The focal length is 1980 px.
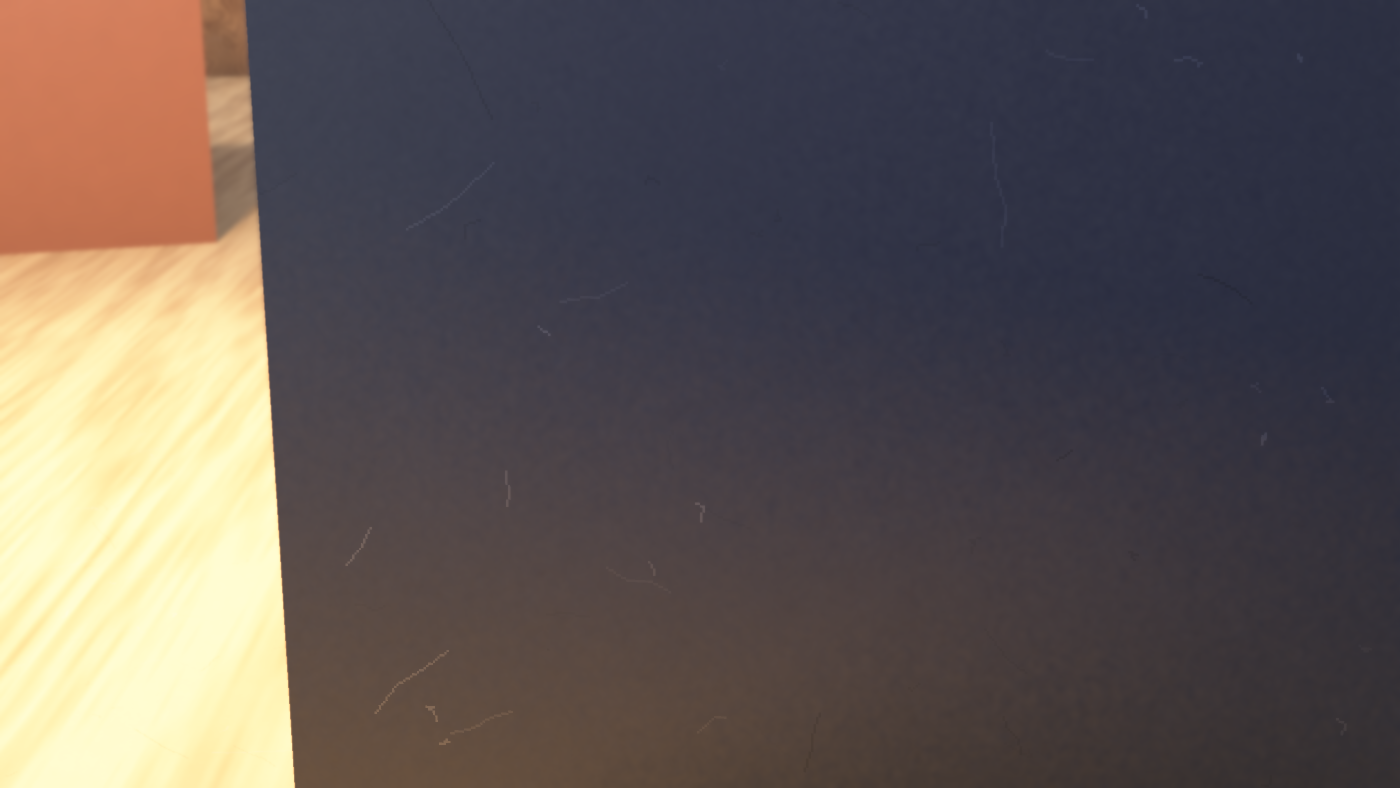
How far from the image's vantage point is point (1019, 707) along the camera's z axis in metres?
0.271

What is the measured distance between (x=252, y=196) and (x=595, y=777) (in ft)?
2.541

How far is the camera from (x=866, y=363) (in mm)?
263

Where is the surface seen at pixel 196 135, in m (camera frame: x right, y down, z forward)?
(-0.219, -0.112, 0.864)

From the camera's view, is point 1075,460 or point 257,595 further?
point 257,595

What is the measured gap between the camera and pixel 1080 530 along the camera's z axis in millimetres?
263

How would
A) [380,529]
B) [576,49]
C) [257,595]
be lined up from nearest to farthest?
[576,49] < [380,529] < [257,595]

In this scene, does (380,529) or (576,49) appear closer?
(576,49)

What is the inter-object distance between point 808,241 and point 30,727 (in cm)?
19.2

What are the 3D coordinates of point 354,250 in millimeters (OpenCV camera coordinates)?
(-47, -20, 271)

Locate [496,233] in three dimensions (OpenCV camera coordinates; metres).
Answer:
(-0.027, -0.022, 0.267)

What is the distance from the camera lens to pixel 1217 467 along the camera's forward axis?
0.258 meters

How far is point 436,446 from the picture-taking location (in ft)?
0.904

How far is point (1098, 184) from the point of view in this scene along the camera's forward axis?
0.252m

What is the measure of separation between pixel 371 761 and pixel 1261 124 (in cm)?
15.2

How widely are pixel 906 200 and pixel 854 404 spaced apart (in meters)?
0.028

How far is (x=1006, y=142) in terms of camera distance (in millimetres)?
253

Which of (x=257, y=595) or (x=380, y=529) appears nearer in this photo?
(x=380, y=529)

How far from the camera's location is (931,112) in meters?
0.253

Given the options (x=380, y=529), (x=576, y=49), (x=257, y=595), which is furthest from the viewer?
(x=257, y=595)

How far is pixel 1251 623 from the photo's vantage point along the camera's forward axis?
10.34 inches

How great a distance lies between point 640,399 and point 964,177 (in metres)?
0.053
